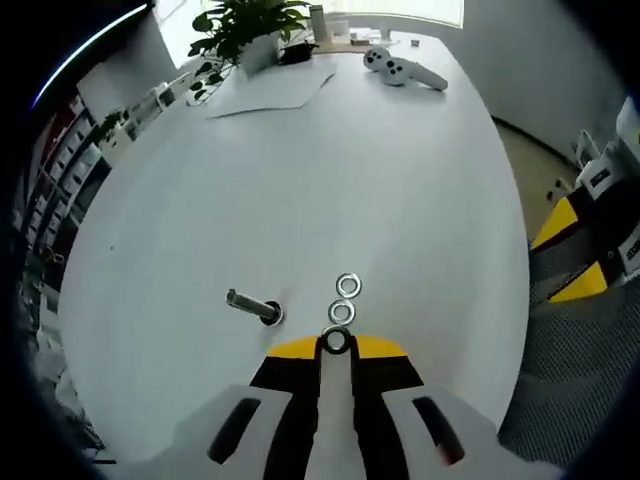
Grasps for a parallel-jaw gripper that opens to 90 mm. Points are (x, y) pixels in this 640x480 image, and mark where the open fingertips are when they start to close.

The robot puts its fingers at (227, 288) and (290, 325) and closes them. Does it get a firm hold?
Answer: Yes

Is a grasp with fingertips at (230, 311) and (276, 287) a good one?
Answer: Yes

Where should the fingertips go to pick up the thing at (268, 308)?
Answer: [[239, 283], [275, 330]]

